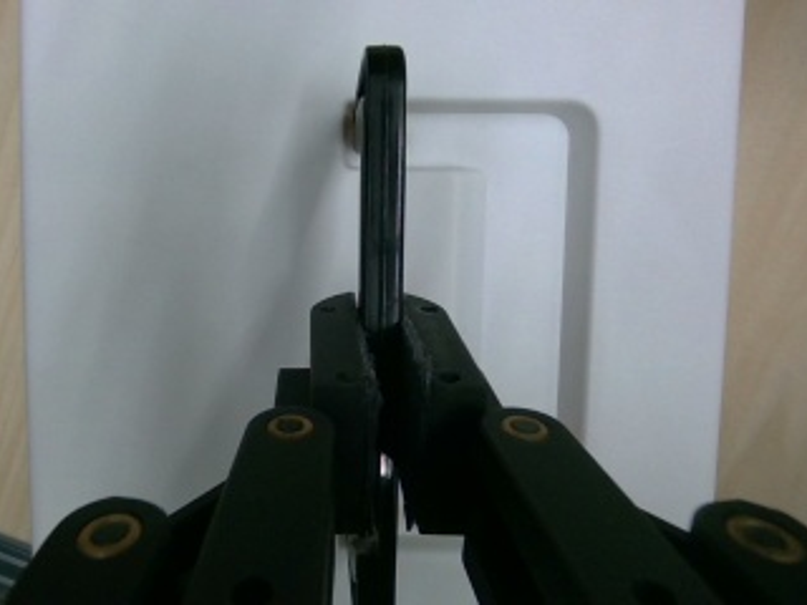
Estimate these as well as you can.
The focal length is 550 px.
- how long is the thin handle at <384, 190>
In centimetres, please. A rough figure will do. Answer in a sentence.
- The longest visible dimension of the thin handle at <384, 190> is 5 centimetres.
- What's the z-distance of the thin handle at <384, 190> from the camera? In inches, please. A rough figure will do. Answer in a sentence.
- From the lens, the thin handle at <384, 190> is about 4 inches away.
